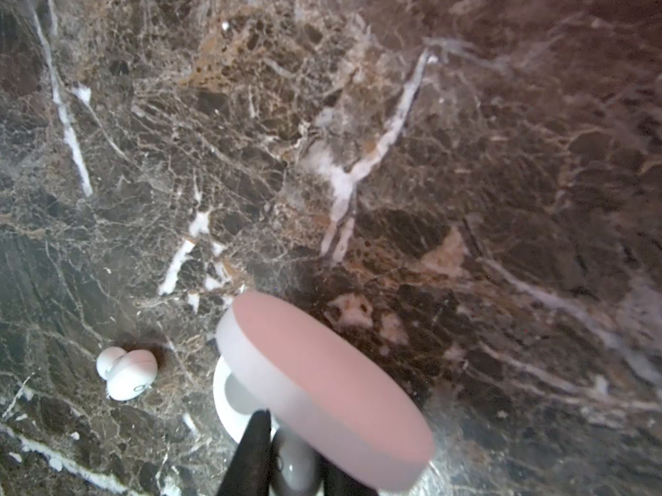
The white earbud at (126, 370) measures 1.8 cm across.
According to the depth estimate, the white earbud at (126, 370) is 12.6 cm from the camera.
